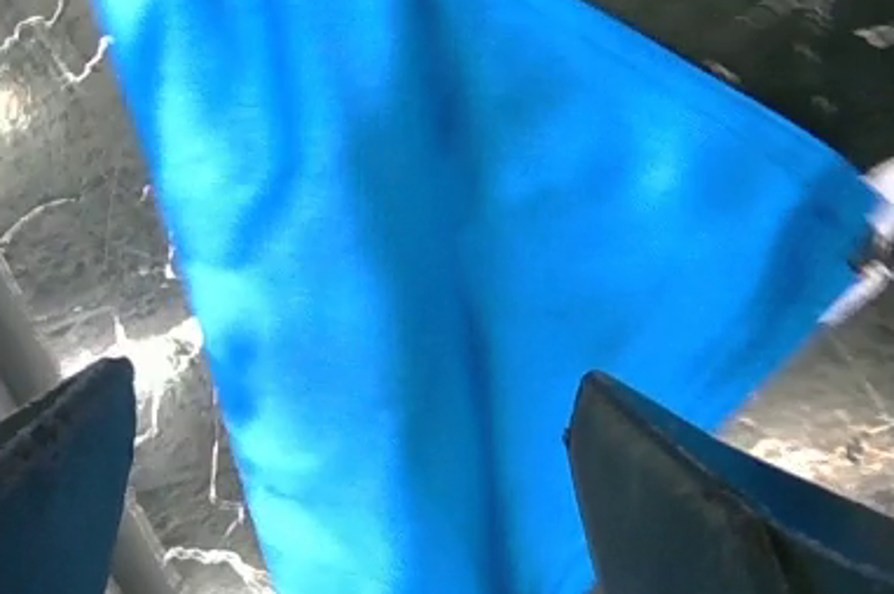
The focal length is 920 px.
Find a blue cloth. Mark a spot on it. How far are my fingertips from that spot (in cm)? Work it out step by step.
Where the fingertips would meet: at (340, 389), depth ≈ 14.9 cm
Blue cloth: at (448, 195), depth ≈ 18.2 cm
Ahead = object depth - fingertip depth = 18.2 - 14.9 = 3.3 cm
Right of the fingertips ≈ 2.1 cm
Down from the fingertips ≈ -3.4 cm
Distance = sqrt(ahead^2 + right^2 + down^2) = sqrt(3.3^2 + 2.1^2 + (-3.4)^2) = 5.2 cm
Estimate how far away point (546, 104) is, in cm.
17.7
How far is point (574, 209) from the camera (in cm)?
18.1
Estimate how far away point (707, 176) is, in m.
0.17
